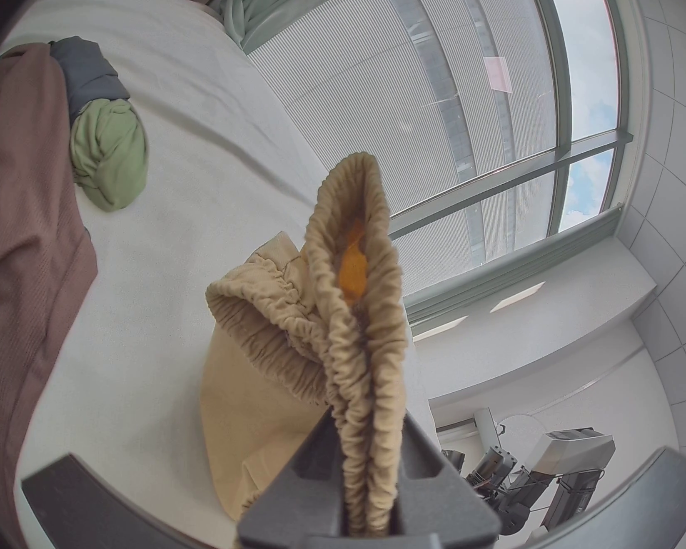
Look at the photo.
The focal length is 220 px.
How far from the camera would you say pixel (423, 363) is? approximately 1.92 m
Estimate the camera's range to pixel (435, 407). approximately 2.00 m
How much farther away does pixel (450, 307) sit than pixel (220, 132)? approximately 1.56 m
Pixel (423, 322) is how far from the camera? approximately 2.01 m
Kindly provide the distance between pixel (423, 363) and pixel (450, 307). approximately 0.61 m
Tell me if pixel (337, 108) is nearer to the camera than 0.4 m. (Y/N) N
